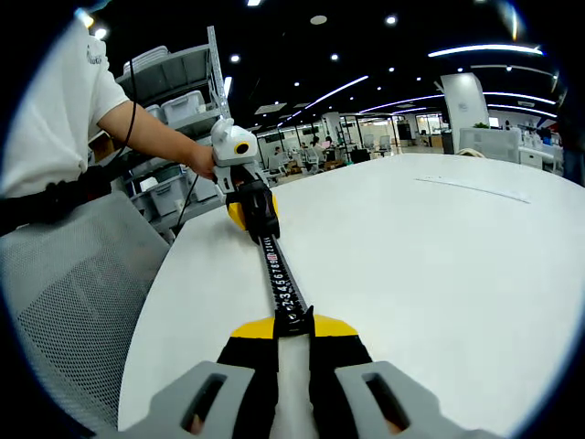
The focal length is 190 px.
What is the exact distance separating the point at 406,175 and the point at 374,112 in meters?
5.970

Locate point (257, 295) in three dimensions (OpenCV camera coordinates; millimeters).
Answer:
(-35, 64, 169)

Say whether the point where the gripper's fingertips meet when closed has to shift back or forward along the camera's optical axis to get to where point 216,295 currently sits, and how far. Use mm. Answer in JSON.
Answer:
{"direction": "forward", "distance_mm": 55}

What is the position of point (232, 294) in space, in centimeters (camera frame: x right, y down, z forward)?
(-6.3, 6.7, 17.9)

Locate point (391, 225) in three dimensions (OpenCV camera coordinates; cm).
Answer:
(12.4, -0.2, 22.8)

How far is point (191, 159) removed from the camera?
34.4cm

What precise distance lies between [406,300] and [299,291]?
83 millimetres

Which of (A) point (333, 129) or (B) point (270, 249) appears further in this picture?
(A) point (333, 129)

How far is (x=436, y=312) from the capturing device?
0.097 m

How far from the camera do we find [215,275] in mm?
220

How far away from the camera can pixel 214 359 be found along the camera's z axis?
0.106 m

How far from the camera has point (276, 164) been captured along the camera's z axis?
4659 millimetres

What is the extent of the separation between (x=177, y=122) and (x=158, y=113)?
310 millimetres

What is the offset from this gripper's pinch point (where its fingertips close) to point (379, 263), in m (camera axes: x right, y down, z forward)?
(0.075, -0.027, 0.042)

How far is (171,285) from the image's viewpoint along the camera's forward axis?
21.6 centimetres

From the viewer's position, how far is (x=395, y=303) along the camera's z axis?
0.120 metres

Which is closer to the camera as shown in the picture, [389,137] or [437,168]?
[437,168]

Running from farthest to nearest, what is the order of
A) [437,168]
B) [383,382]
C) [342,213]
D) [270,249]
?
[437,168] > [342,213] > [270,249] > [383,382]

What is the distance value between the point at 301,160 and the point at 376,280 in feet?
18.098

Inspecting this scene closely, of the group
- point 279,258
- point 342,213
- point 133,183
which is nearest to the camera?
point 279,258

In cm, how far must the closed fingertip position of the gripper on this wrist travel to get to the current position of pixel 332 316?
2.3

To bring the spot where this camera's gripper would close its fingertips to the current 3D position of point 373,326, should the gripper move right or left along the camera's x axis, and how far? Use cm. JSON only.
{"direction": "right", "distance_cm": 4.7}

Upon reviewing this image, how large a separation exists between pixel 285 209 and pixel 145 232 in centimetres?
31.8

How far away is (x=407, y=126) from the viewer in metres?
4.683

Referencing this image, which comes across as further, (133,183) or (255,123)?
(255,123)

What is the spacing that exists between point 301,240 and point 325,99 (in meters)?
6.128

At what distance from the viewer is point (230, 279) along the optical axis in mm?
204
